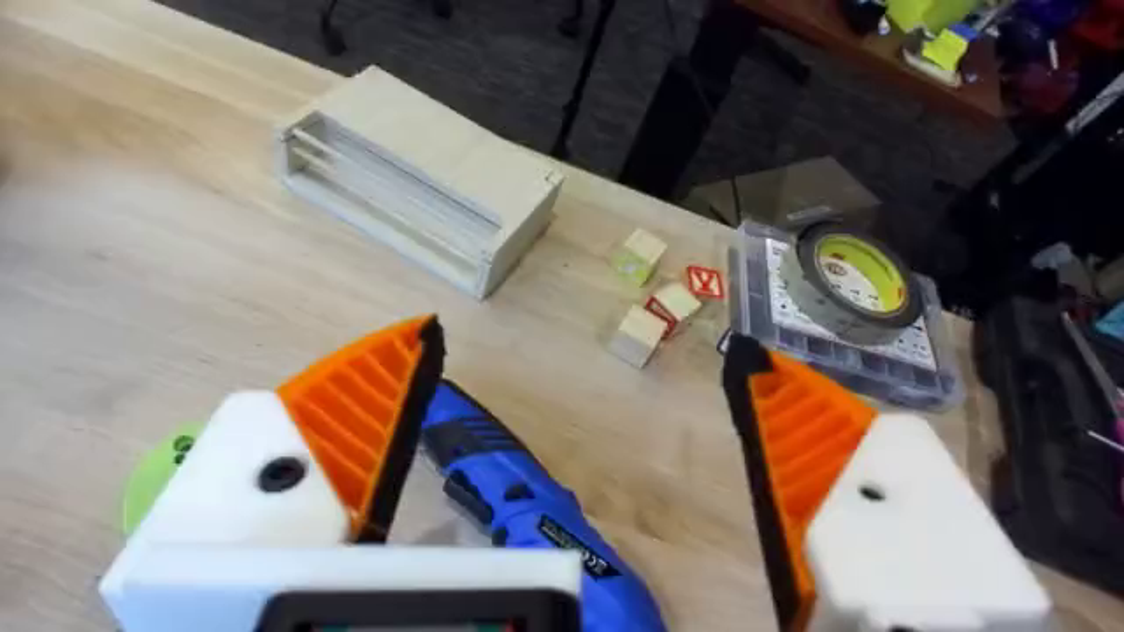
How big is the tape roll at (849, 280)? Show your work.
Physical size ~ 10.6 cm
Opposite edges: (795, 243), (906, 326)
Size in pixels = sqrt((906 - 795)**2 + (326 - 243)**2) = 139 px
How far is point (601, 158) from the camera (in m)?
2.06
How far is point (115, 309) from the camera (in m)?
0.40
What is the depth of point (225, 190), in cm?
47.2
